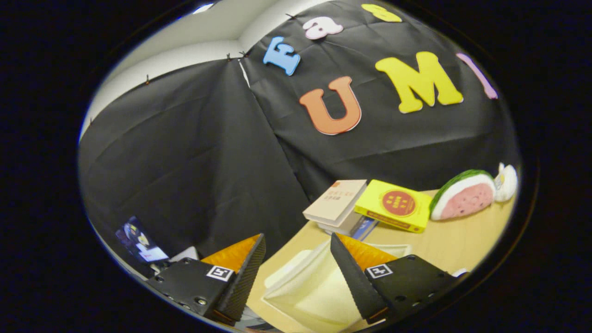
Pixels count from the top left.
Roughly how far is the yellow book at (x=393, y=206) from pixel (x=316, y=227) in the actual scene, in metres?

0.353 m.

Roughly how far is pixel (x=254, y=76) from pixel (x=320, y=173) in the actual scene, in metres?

1.077 m.

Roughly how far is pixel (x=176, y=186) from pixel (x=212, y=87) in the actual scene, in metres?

0.851 m.

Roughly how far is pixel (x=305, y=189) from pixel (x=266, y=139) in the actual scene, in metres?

0.490 m.

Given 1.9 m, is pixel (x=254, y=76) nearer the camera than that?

Yep.

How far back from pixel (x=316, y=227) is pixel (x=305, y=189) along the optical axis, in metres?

0.439 m.

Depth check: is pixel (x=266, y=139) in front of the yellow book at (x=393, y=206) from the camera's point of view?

Nope.

